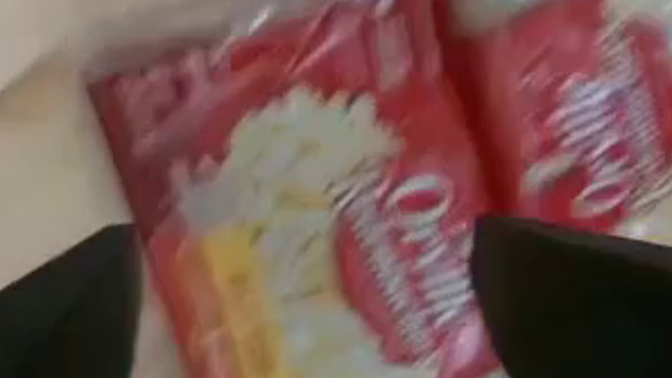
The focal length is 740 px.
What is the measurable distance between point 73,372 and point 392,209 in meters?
0.125

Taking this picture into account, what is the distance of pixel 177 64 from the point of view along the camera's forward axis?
15.5 centimetres

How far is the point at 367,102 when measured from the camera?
17.9cm

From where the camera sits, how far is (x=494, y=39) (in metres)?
0.177

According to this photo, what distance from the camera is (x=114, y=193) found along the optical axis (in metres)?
0.162

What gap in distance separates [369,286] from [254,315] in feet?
0.108

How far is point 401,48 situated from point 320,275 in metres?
0.062

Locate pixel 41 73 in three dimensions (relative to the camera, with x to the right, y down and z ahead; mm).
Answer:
(-61, -24, 144)

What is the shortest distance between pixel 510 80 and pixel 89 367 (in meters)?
0.131

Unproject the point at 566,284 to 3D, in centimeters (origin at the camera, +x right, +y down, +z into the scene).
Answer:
(2.4, 1.0, 8.3)

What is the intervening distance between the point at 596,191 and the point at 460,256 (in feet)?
0.130

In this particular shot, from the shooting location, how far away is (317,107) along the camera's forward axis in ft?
0.571

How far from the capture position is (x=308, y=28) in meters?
0.165

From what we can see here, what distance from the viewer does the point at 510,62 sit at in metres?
0.181

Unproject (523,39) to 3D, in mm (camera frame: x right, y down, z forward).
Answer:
(44, -36, 180)

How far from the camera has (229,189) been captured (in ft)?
0.570

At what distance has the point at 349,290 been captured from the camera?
0.659 ft
